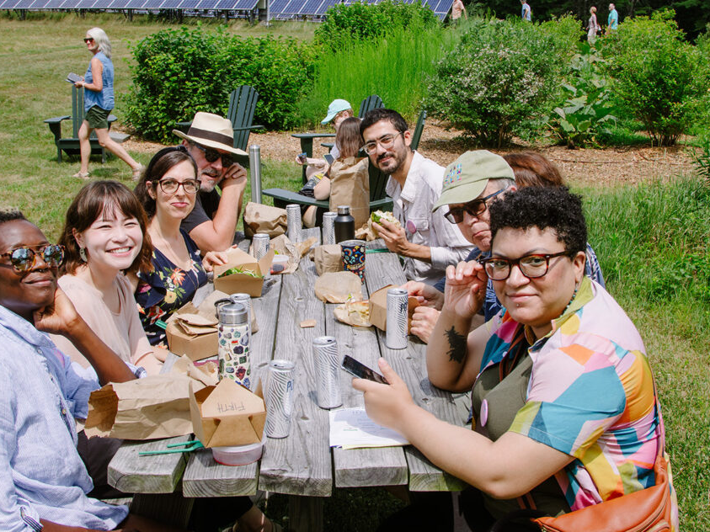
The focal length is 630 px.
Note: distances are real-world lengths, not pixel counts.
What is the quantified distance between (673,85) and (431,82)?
12.4ft

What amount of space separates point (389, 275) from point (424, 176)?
875mm

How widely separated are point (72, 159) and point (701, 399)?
376 inches

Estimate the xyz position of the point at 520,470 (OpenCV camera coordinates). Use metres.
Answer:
(0.40, 0.49, 1.53)

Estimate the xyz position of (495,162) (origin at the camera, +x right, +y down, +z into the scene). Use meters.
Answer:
(0.56, -0.41, 2.50)

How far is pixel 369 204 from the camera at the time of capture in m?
5.48

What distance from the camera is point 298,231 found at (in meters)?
4.20

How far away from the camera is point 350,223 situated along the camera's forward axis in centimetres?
369

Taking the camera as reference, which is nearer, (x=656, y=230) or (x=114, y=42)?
(x=656, y=230)

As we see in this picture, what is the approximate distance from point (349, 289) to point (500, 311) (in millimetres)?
992

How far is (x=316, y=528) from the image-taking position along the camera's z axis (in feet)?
7.50

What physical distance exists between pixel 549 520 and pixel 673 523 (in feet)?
1.17

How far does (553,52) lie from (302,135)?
6330 mm

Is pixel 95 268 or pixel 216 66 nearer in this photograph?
pixel 95 268

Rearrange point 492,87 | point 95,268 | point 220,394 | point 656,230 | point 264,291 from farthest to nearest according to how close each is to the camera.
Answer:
1. point 492,87
2. point 656,230
3. point 264,291
4. point 95,268
5. point 220,394

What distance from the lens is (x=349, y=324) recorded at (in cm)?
278

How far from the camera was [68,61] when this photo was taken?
19.5 meters

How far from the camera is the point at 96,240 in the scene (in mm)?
2629

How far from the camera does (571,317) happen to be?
165 centimetres

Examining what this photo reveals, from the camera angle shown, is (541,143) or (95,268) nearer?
(95,268)

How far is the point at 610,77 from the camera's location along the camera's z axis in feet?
40.9

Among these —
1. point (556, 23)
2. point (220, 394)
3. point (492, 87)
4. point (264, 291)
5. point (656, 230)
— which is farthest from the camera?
point (556, 23)

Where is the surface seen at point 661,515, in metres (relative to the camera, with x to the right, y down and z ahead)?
(0.73, 0.60, 1.51)
